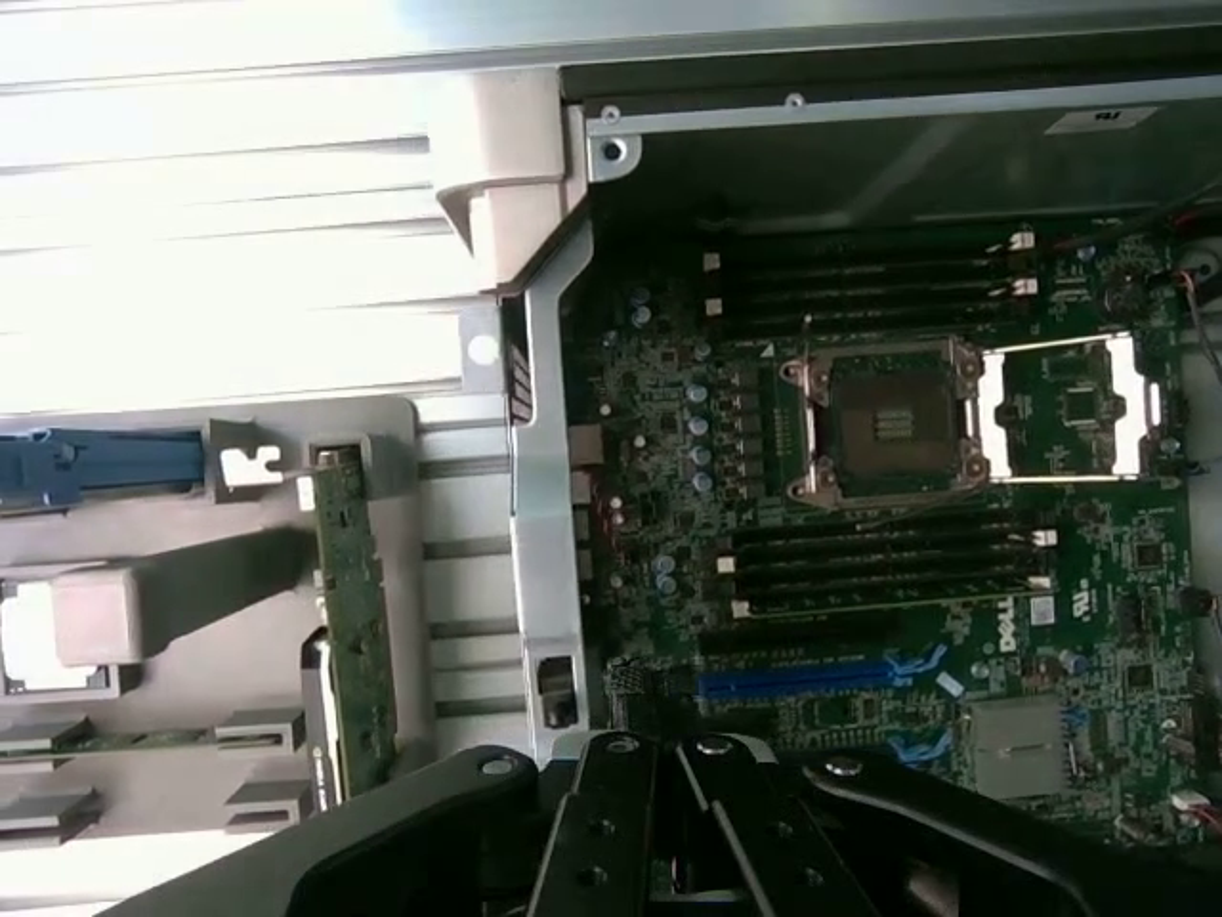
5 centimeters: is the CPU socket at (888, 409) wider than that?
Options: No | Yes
Yes

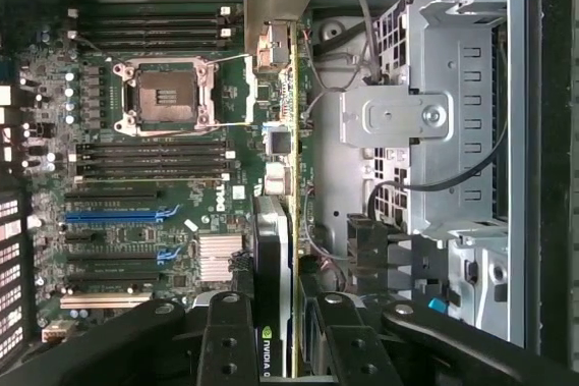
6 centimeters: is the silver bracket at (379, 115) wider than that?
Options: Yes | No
No

